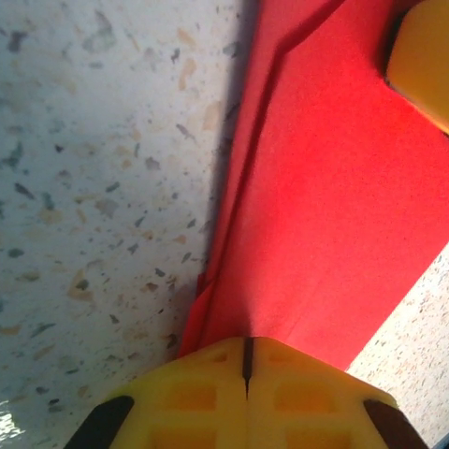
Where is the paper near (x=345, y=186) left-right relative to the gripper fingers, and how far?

Roughly 23mm to the right for the paper near (x=345, y=186).

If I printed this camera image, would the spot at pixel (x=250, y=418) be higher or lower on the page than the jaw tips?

In the camera image, the spot at pixel (x=250, y=418) appears lower than the jaw tips.

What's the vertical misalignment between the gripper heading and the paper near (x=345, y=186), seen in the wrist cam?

That's 41mm up, gripper frame.

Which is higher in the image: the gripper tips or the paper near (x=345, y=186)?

The paper near (x=345, y=186) is higher in the image.

